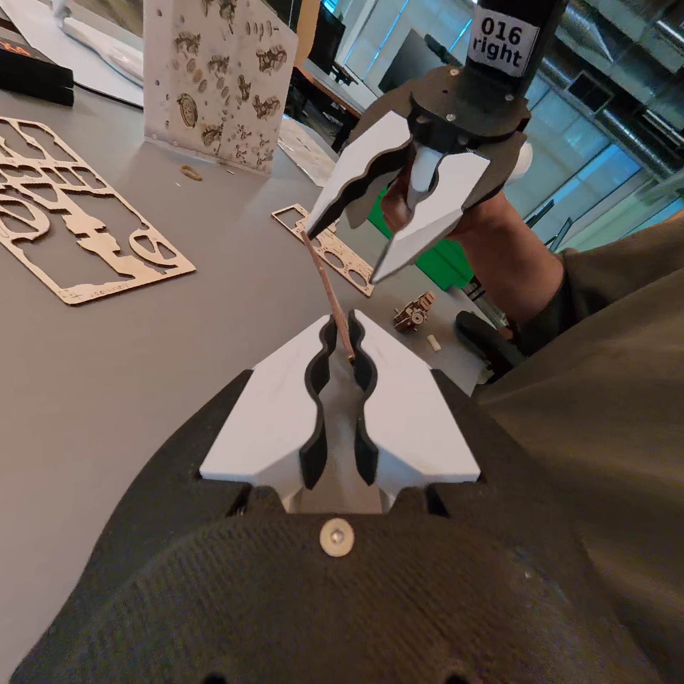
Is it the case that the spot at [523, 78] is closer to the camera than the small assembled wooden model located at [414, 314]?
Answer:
yes
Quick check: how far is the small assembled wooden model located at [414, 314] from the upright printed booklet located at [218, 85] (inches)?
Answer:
13.2 in
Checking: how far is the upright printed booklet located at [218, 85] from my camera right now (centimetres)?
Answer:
31.4 cm
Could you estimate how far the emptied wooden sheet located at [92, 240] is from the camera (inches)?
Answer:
7.5 in
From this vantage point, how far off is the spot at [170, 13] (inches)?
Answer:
10.2 in
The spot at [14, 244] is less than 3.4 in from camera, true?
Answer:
no
